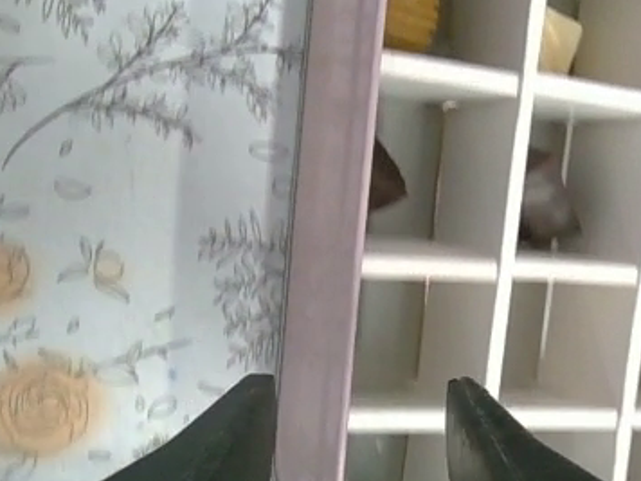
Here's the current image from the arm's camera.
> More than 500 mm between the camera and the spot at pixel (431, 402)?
no
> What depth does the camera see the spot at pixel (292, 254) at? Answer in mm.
233 mm
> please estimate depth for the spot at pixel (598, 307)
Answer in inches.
9.0 in
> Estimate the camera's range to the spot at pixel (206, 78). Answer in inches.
8.9 in
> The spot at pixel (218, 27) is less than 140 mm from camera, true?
no
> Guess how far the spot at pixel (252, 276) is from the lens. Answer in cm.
23.4 cm
